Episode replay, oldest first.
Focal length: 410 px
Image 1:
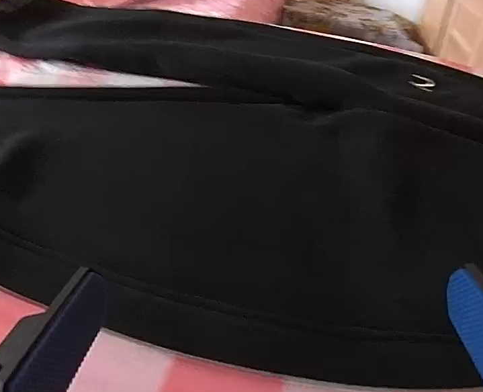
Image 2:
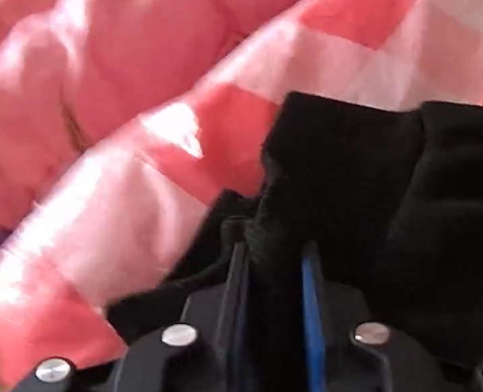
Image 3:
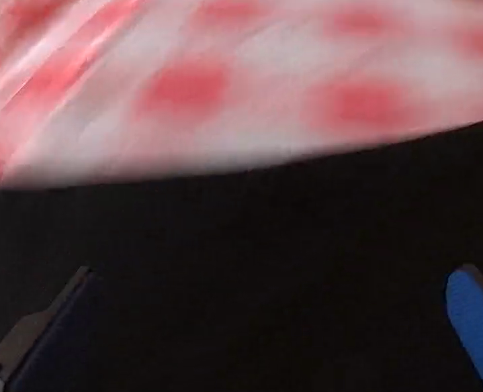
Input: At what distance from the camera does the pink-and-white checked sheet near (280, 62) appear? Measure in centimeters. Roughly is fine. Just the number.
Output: 27
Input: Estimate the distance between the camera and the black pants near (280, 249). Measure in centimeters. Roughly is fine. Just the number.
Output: 16
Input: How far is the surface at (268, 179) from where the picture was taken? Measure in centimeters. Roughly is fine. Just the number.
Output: 17
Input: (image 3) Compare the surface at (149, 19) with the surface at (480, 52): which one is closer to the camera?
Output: surface at (480, 52)
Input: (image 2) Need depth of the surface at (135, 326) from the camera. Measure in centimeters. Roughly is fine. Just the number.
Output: 12
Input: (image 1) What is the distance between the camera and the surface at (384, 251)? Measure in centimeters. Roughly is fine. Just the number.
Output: 25
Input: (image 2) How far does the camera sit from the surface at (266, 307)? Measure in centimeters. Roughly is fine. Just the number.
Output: 11
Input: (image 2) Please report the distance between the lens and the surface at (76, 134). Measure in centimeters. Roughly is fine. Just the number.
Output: 29
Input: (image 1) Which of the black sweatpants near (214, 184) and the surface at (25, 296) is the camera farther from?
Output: black sweatpants near (214, 184)
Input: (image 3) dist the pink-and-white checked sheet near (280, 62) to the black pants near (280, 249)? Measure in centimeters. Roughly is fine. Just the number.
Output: 16
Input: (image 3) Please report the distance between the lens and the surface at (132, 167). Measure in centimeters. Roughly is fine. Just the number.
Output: 21
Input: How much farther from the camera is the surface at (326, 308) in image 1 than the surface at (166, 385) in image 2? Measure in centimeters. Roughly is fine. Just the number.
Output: 15
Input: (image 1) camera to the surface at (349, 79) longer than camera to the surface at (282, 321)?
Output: Yes
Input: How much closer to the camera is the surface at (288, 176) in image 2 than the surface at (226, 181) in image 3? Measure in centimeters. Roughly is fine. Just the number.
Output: 4
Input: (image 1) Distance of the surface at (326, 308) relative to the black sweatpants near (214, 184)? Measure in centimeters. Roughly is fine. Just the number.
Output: 12
